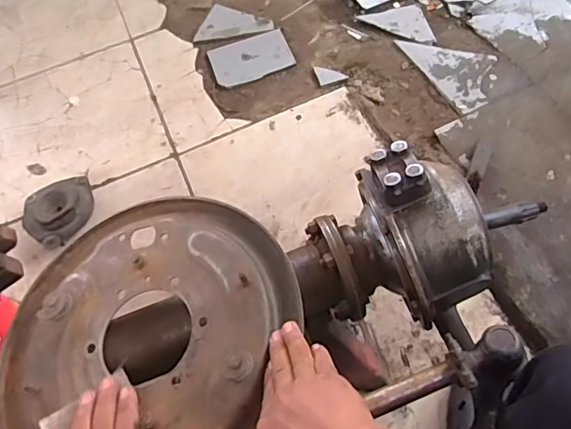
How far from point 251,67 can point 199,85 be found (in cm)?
12.7

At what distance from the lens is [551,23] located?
1.08 metres

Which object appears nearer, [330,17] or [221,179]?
[221,179]

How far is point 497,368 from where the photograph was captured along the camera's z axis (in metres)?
0.49

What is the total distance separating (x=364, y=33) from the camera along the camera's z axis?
116.4cm

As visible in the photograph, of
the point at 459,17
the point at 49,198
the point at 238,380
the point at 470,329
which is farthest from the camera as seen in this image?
the point at 459,17

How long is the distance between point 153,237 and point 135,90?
690mm

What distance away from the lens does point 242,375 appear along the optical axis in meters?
0.47

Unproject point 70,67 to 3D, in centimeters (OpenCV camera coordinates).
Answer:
(-51.3, -35.5, 121.5)

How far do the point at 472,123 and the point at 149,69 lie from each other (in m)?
0.74

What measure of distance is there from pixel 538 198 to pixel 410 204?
0.49m

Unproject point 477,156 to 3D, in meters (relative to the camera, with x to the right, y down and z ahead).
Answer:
(0.369, -0.114, 0.935)

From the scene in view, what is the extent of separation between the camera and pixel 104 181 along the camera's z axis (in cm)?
105.0

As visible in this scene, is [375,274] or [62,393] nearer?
[62,393]

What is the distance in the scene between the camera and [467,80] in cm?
104.3

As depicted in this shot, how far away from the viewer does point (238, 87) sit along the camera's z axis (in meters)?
1.13

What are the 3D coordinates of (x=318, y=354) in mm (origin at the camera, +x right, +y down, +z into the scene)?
(31, 122, 465)

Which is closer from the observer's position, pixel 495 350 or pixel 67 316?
pixel 495 350

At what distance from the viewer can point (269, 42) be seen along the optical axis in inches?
46.23

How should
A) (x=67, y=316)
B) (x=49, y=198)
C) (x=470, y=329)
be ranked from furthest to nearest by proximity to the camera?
1. (x=49, y=198)
2. (x=470, y=329)
3. (x=67, y=316)

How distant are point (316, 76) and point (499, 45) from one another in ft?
1.40

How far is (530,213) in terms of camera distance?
0.66m

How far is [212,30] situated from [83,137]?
1.304ft
